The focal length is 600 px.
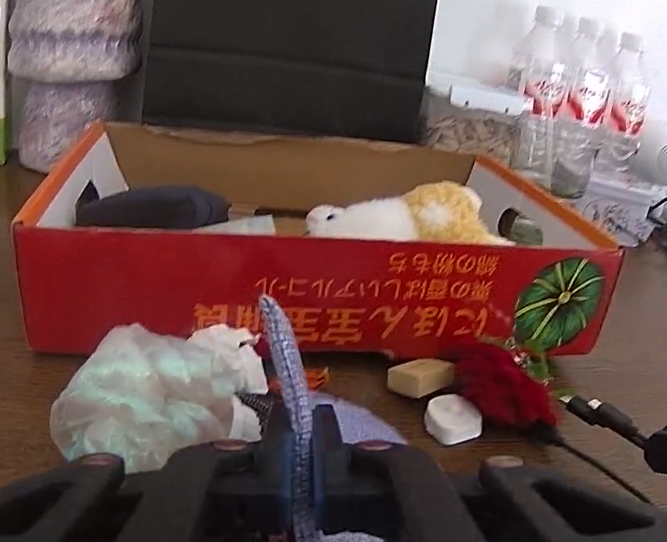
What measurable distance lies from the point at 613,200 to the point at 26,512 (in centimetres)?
62.0

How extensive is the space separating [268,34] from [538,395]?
38.8 centimetres

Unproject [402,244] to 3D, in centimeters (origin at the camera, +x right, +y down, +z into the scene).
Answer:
(3.3, -1.3, 28.5)

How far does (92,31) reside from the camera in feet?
1.535

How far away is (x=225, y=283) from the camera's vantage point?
0.908ft

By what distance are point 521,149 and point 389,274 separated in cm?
33.5

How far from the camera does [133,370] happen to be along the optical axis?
0.189 m

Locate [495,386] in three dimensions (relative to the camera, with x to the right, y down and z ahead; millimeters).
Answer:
(77, 54, 273)

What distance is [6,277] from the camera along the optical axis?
34.9 cm

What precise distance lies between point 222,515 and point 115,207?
0.863ft

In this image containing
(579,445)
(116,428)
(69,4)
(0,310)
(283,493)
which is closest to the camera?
(283,493)

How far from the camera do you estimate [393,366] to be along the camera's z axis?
328mm

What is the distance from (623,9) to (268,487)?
740 mm

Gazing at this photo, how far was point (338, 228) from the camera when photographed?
13.69 inches

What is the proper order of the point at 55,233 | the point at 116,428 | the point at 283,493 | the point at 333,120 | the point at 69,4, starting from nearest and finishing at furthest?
the point at 283,493
the point at 116,428
the point at 55,233
the point at 69,4
the point at 333,120

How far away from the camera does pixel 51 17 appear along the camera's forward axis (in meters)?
0.450

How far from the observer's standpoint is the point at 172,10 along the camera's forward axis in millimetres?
479

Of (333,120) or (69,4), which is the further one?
(333,120)

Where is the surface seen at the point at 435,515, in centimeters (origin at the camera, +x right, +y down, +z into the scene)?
(1.4, 3.3, 7.7)

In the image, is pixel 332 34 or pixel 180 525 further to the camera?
pixel 332 34

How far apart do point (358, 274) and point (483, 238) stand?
0.102 metres

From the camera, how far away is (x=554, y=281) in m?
0.314

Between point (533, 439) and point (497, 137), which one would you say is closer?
point (533, 439)
